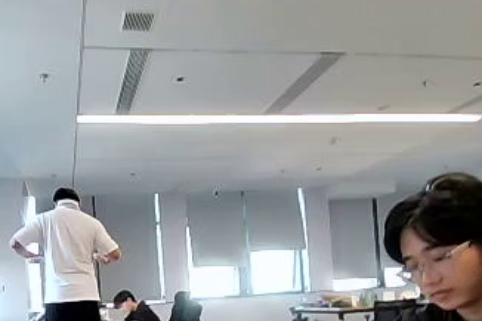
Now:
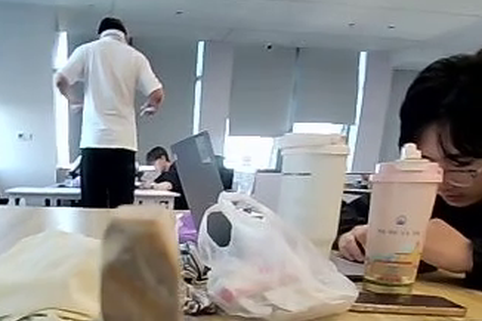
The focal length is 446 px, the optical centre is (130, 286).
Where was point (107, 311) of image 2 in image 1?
moved
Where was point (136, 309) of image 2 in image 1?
moved
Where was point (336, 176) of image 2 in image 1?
out of view
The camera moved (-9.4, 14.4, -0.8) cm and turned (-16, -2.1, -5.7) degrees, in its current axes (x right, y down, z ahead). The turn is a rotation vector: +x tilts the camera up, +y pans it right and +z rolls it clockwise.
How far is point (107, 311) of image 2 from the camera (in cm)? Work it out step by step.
Match in image 1: it moved, so can't triangulate
Estimated depth ≈ 6.5 cm
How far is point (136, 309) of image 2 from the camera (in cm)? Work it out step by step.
Match in image 1: it moved, so can't triangulate
Estimated depth ≈ 6.5 cm
